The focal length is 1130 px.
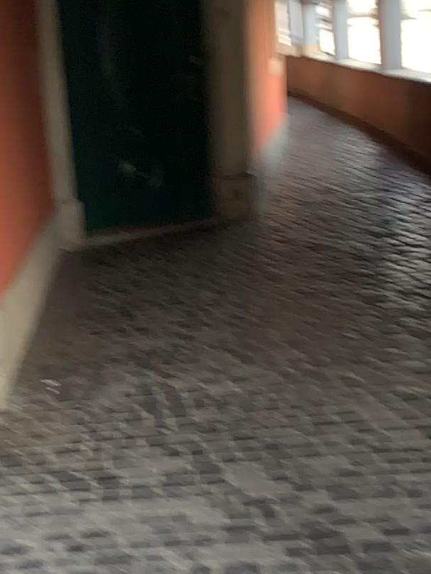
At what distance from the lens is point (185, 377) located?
4.65 meters

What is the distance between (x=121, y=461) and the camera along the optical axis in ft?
12.5

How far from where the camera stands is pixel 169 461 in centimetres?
379

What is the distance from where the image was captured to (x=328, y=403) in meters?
4.27

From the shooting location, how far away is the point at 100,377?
4.71 meters
